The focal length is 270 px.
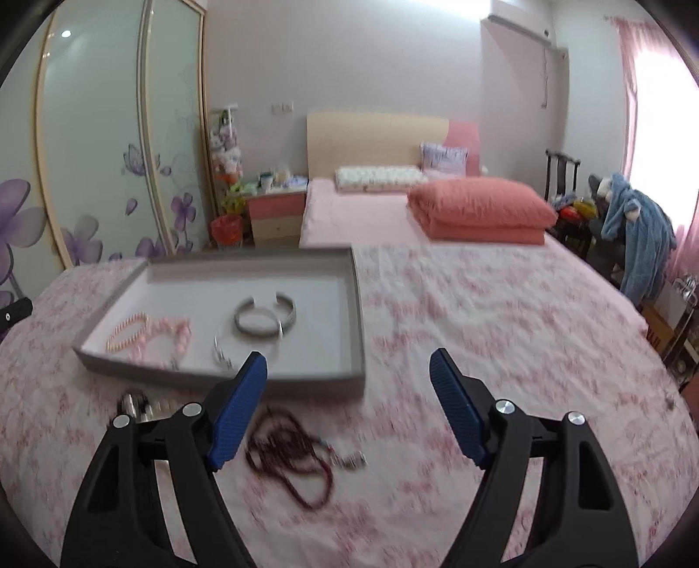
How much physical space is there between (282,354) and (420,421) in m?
0.14

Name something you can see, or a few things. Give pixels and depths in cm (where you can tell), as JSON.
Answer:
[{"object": "pink flowered cloth", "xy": [503, 315], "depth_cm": 27.6}, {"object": "shallow grey tray", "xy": [355, 307]}, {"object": "tangled dark red bead necklace", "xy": [288, 459]}]

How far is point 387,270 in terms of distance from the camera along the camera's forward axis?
362 millimetres

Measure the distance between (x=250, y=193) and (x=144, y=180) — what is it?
33.67 inches

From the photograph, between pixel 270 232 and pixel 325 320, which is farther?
pixel 270 232

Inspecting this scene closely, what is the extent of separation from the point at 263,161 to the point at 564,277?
87.98 inches

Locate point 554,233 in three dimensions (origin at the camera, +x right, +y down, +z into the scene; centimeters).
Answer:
(167.9, -40.9, 170.5)

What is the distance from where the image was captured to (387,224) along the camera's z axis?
130.8 cm

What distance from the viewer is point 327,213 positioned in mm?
1439

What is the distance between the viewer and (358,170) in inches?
76.66

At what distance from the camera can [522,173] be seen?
85.48 inches

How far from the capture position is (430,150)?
1913 mm

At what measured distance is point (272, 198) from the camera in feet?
6.12

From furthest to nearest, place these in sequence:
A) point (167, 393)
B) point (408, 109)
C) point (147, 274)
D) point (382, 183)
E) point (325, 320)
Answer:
point (408, 109)
point (382, 183)
point (147, 274)
point (325, 320)
point (167, 393)

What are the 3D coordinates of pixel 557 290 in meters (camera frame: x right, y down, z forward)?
(0.309, 0.011, 0.313)

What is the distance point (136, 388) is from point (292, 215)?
1873 millimetres

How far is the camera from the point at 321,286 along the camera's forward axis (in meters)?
0.33

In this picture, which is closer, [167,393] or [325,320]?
[167,393]
